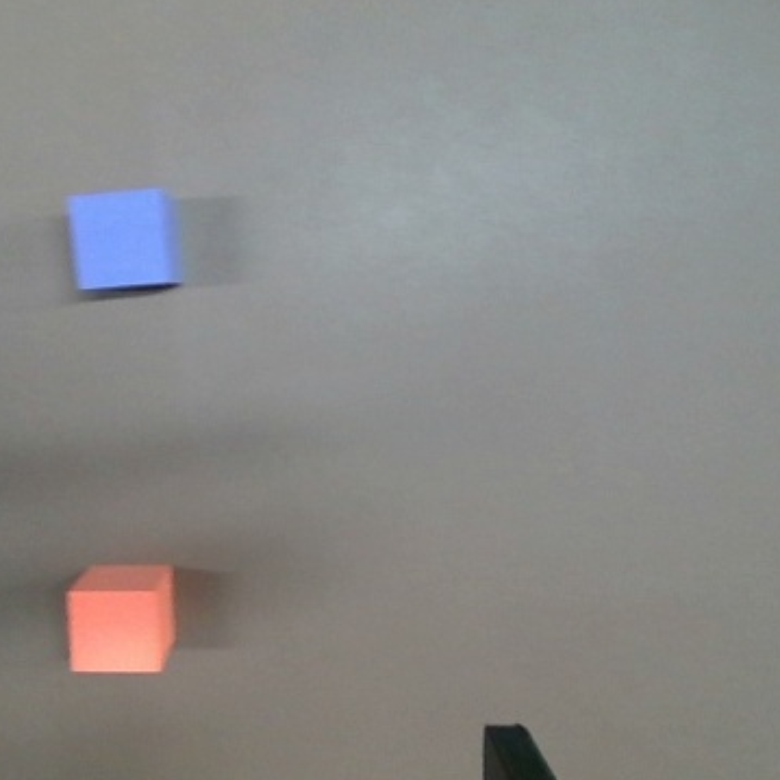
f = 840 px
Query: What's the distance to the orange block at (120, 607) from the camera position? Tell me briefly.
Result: Roughly 0.584 m.
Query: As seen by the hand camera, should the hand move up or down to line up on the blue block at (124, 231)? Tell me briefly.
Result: Needs to go up.
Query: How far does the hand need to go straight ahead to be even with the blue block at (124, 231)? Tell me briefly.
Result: Approx. 0.394 m.
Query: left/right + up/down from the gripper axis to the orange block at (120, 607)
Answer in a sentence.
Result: The gripper should go 0.104 m to the left and 0.107 m down.
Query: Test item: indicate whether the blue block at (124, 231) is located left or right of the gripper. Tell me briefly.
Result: Left, as far as I can tell.
